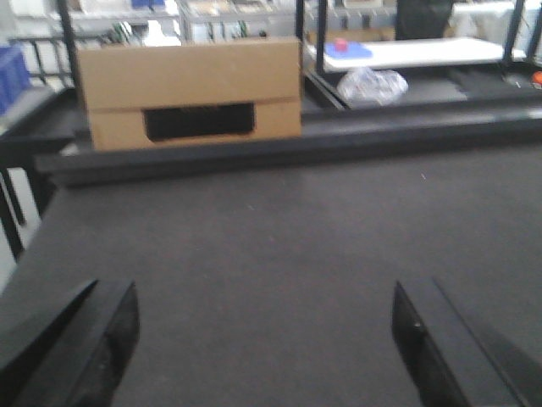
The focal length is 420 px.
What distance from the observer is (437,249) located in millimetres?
712

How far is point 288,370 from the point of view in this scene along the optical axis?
0.509m

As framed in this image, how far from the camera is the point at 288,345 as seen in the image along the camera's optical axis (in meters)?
0.541

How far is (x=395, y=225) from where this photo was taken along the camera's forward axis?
779 millimetres

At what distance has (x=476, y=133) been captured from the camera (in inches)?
41.84

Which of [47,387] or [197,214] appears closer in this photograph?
[47,387]

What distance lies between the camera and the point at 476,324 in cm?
9.1

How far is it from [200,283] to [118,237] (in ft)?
0.693

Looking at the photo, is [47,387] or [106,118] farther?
[106,118]

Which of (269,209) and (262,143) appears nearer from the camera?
(269,209)

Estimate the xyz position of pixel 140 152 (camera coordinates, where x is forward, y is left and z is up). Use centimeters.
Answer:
(92.7, 26.7, 7.3)

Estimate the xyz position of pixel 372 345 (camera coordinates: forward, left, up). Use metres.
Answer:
(0.540, -0.142, -0.205)

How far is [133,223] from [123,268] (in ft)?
0.444

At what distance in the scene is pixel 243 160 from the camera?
0.990 meters

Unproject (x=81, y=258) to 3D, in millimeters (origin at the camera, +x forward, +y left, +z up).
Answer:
(717, 305, -124)

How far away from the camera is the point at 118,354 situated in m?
0.096

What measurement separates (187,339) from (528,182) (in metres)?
0.793

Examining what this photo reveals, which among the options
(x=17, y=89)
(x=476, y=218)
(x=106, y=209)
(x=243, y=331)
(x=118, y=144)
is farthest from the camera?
(x=17, y=89)

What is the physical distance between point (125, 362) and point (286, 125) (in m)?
0.911

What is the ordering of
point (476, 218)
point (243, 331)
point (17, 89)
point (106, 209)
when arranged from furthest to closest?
point (17, 89)
point (106, 209)
point (476, 218)
point (243, 331)

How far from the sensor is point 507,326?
0.559 m

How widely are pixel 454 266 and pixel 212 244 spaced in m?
0.399

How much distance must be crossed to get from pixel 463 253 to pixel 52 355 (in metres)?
0.731
